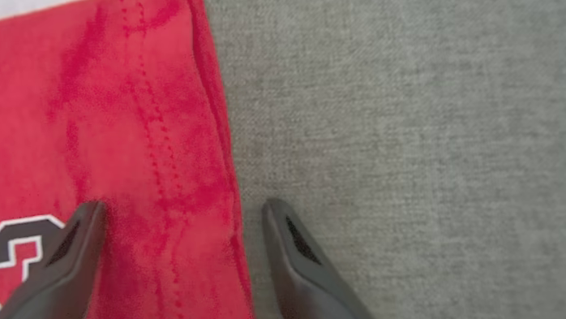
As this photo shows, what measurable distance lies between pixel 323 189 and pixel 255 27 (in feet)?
0.162

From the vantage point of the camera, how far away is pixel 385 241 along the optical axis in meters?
0.099

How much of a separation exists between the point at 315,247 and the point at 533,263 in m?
0.050

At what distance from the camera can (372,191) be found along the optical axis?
10.2cm

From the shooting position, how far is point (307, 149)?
0.104 m

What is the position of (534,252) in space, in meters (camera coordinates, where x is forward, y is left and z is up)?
(0.101, -0.055, -0.021)

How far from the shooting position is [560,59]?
4.54 inches

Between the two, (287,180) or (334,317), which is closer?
(334,317)

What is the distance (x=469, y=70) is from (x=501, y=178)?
0.094 ft

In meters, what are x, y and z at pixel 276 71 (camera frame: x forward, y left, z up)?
(0.110, 0.002, 0.024)

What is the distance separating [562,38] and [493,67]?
0.79 inches

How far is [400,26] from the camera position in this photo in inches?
4.56

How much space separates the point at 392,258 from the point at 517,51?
0.063 m

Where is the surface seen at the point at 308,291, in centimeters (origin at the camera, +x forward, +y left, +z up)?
(7.8, -0.5, -2.5)

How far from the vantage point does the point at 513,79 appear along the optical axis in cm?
11.3

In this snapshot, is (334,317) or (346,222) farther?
(346,222)

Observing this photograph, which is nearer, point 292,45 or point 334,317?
point 334,317

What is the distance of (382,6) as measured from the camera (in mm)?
117

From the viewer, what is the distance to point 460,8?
0.118m

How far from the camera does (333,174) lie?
0.103m

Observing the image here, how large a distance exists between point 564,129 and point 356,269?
0.200 feet
